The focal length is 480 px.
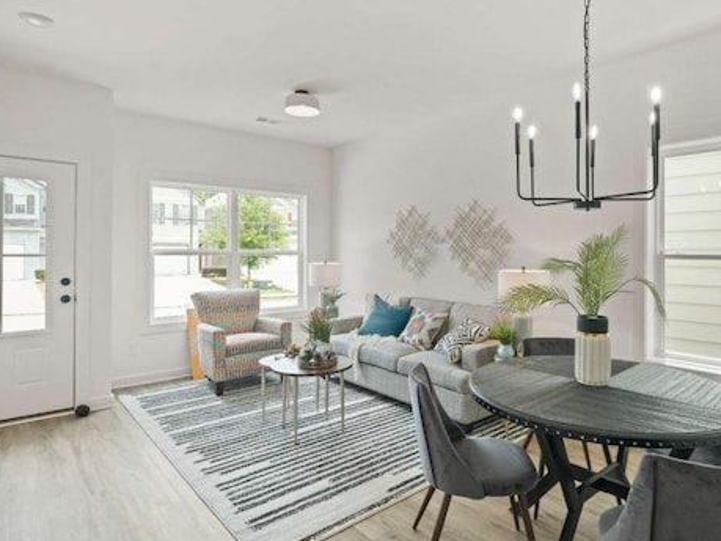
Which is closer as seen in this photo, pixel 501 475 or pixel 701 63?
pixel 501 475

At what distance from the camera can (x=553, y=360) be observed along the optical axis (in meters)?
2.39

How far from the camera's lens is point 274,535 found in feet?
7.47

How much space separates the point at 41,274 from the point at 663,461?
444cm

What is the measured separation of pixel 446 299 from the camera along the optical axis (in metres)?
4.83

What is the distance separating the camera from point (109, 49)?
139 inches

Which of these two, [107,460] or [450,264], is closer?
[107,460]

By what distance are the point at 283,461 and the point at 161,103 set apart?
348cm

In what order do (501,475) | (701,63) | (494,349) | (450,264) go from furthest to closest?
(450,264)
(494,349)
(701,63)
(501,475)

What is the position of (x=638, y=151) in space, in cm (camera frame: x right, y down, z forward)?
(195, -83, 321)

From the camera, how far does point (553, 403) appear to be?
5.73 feet

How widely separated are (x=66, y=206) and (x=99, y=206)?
0.23m

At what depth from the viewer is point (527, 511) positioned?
1.81 meters

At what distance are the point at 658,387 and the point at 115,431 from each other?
11.9ft

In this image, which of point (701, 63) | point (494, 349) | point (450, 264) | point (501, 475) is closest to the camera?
point (501, 475)

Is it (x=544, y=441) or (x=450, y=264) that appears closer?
(x=544, y=441)

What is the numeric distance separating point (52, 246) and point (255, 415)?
2112mm

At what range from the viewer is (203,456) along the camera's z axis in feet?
10.5

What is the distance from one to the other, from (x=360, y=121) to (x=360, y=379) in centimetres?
267

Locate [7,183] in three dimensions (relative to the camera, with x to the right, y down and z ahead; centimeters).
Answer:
(-265, -65, 396)

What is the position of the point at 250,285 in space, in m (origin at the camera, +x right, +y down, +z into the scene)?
(-1.29, 0.19, 5.95)

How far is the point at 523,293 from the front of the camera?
8.78 feet

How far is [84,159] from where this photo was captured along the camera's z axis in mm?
4250
